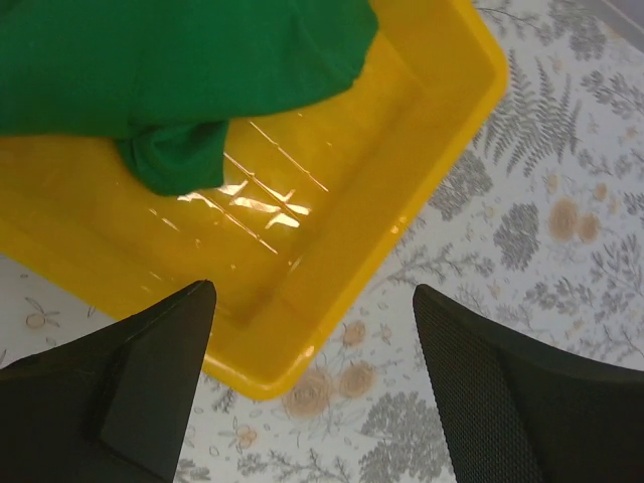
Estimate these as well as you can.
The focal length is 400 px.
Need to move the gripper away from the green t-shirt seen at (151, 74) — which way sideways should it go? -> right
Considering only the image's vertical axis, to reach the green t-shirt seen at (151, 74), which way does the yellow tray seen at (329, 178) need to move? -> up
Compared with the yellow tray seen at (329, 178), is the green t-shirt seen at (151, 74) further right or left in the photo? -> left
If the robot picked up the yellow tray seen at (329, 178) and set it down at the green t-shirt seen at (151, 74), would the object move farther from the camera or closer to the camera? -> closer
